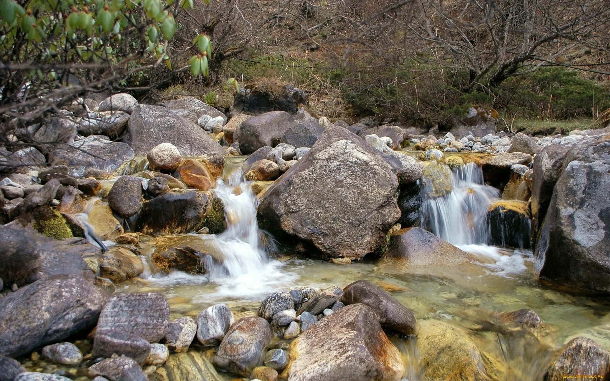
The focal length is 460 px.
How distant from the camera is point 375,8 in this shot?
7195 mm

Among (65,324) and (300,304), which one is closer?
(65,324)

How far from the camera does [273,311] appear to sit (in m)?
3.57

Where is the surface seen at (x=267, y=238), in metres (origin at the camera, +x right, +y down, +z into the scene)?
(-0.45, 0.59, 5.53)

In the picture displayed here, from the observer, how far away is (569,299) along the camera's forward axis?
4.16 metres

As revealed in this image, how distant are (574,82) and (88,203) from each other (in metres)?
11.6

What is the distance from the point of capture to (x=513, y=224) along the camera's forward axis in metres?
6.14

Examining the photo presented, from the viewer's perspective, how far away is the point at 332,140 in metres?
5.55

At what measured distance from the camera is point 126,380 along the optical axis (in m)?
2.64

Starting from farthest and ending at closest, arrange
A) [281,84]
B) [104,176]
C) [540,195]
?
[281,84] > [104,176] > [540,195]

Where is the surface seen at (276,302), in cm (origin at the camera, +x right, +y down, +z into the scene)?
(-23, 89, 362)

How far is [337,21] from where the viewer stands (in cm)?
1366

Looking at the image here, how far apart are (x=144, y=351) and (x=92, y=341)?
447 mm

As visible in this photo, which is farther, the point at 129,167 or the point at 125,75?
the point at 129,167

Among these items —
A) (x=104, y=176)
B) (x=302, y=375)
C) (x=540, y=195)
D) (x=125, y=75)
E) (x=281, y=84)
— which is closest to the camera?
(x=125, y=75)

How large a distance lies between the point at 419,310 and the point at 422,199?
3072mm

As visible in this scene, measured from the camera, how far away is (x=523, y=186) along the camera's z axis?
664cm

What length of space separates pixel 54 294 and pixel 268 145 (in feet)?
21.1

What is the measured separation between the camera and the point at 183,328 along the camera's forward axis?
3.21m

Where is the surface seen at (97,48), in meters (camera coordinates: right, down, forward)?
(-1.24, -0.85, 2.73)

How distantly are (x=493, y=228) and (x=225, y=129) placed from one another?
20.6 ft

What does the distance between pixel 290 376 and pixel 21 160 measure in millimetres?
2946

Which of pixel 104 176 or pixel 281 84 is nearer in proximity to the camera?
pixel 104 176
